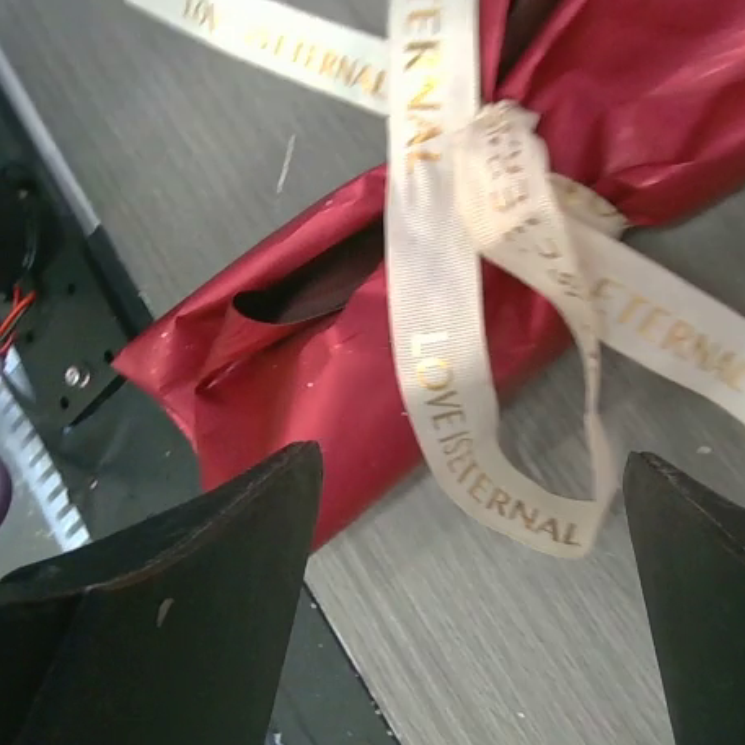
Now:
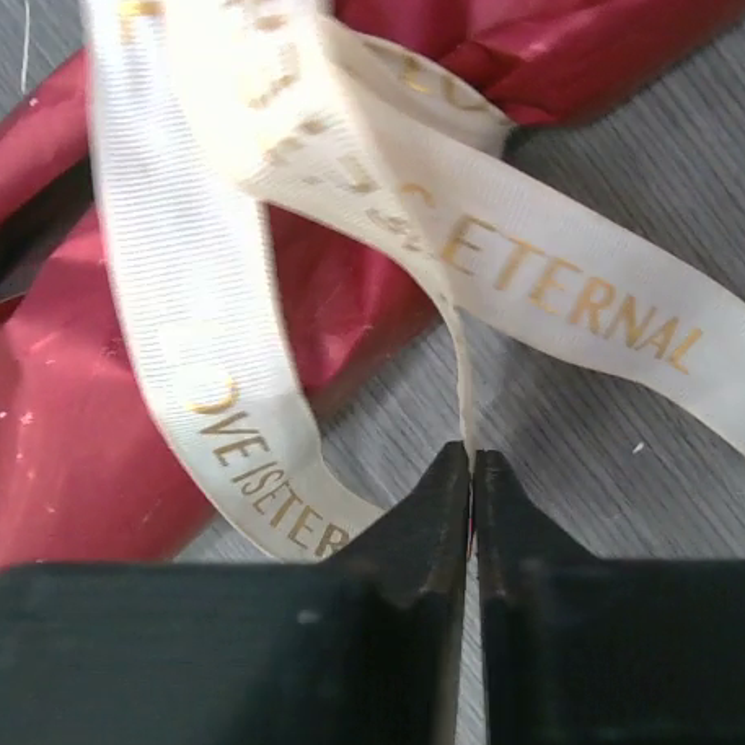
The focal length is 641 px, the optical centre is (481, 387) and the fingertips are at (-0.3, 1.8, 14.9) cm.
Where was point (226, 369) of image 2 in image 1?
[447, 362]
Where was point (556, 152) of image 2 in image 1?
[654, 243]
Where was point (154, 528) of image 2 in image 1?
[374, 473]
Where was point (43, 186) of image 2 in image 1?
[320, 252]
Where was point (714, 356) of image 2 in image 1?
out of view
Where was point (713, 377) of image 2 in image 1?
out of view
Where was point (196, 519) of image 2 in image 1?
[392, 473]
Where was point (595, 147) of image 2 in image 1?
[680, 241]
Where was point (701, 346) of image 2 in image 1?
out of view
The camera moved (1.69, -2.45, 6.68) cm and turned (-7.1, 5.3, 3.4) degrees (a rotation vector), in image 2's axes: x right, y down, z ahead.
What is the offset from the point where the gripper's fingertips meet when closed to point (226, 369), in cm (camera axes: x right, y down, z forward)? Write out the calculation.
In image 1: (447, 362)
Lens distortion: small
With the camera's turn undone = (447, 362) rotated by (7.1, -5.3, -3.4) degrees = (382, 285)
Disparity in x = 382 - 226 = 156 px
Pixels from centre = 382 - 481 = -99 px
Depth = (focal length * move right - pixels from centre * move ahead) / disparity = (641 * 1.69 - (-99) * 6.68) / 156 = (1083.29 - (-661.32)) / 156 = 1744.61 / 156 = 11.2 cm
Right of the camera = (x - centre x) * depth / focal length = (226 - 481) * 11.2 / 641 = -4.5 cm
Down from the camera = (y - centre y) * depth / focal length = (369 - 387) * 11.2 / 641 = -0.3 cm
From the fingertips = (right, down, depth) - fingertips = (-4.5, -0.3, 11.2) - (-0.3, 1.8, 14.9) = (-4.2, -2.1, -3.7) cm
If I closed now, would that point be between the fingertips? no
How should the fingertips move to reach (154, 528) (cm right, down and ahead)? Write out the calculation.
In image 1: (374, 473)
Lens distortion: small
With the camera's turn undone = (374, 473) rotated by (7.1, -5.3, -3.4) degrees = (316, 402)
Disparity in x = 316 - 154 = 162 px
Pixels from centre = 316 - 481 = -165 px
Depth = (focal length * move right - pixels from centre * move ahead) / disparity = (641 * 1.69 - (-165) * 6.68) / 162 = (1083.29 - (-1102.2)) / 162 = 2185.49 / 162 = 13.5 cm
Right of the camera = (x - centre x) * depth / focal length = (154 - 481) * 13.5 / 641 = -6.9 cm
Down from the camera = (y - centre y) * depth / focal length = (528 - 387) * 13.5 / 641 = 3.0 cm
From the fingertips = (right, down, depth) - fingertips = (-6.9, 3.0, 13.5) - (-0.3, 1.8, 14.9) = (-6.6, 1.2, -1.4) cm
If I closed now, would that point be between the fingertips? no
